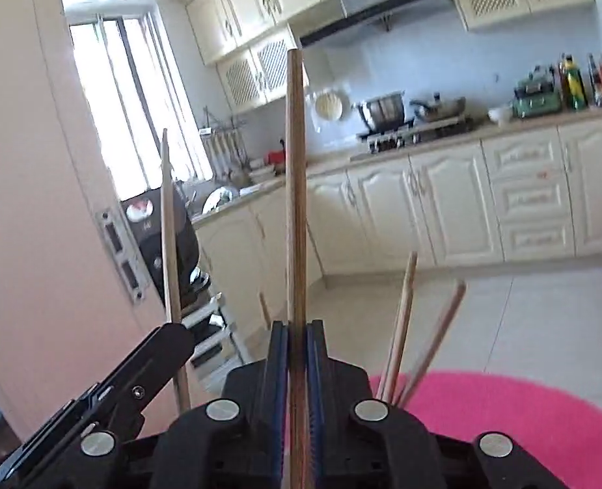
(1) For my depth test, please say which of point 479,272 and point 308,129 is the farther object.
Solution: point 308,129
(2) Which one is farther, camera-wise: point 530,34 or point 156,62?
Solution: point 156,62
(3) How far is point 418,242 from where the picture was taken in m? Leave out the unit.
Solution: 2.26
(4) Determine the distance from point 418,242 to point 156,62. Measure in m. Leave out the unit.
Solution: 2.24
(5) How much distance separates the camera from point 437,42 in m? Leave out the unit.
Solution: 2.13
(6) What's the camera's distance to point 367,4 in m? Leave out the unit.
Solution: 2.00
